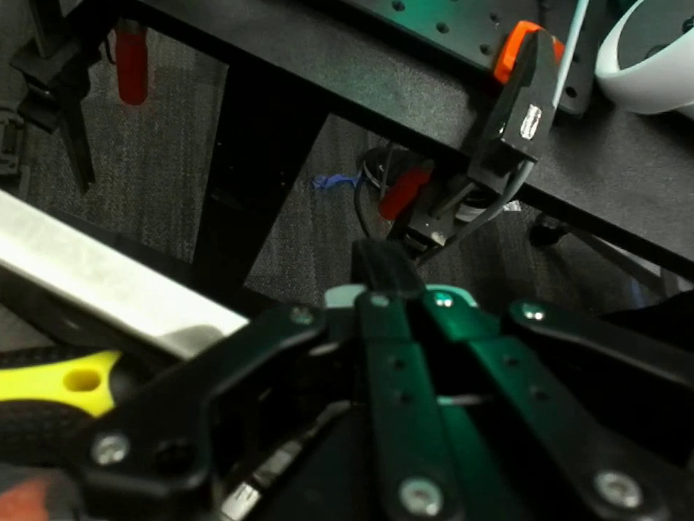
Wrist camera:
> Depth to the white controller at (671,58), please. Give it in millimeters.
approximately 285 mm
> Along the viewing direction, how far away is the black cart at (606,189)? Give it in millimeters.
approximately 332 mm
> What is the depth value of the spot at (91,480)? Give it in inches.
approximately 2.9 in
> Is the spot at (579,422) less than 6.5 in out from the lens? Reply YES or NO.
YES
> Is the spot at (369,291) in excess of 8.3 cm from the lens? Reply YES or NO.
YES
